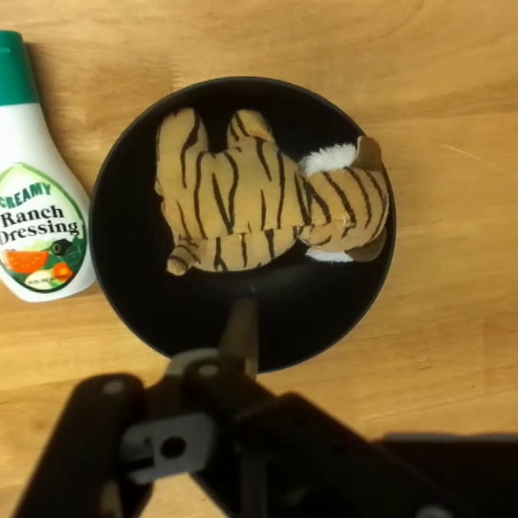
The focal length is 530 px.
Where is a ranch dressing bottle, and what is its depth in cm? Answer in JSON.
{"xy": [30, 208], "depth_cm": 29.1}
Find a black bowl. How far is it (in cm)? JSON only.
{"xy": [296, 330], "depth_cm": 34.9}
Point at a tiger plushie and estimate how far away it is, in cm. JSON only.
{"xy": [238, 195], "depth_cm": 26.0}
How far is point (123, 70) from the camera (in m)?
0.318
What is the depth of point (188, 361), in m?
0.118
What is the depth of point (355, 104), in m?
0.349
